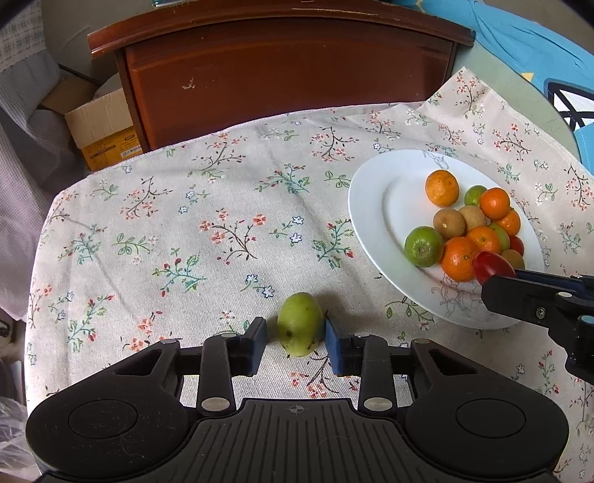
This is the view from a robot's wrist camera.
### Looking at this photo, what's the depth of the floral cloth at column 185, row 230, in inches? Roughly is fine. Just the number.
8

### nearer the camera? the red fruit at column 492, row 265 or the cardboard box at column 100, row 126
red fruit

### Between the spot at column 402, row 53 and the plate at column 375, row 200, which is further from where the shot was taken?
spot at column 402, row 53

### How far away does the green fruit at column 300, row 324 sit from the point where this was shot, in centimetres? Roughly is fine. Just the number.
15

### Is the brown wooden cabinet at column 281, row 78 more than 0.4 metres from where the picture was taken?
no

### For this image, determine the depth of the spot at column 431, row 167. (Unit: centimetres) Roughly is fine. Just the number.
26

